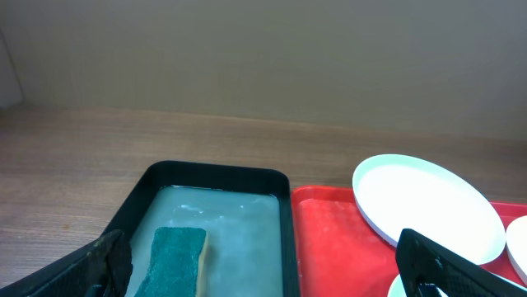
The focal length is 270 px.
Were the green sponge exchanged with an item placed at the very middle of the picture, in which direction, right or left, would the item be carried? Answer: Left.
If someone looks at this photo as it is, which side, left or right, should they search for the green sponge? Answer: Left.
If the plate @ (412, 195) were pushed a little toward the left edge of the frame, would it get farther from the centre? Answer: No.
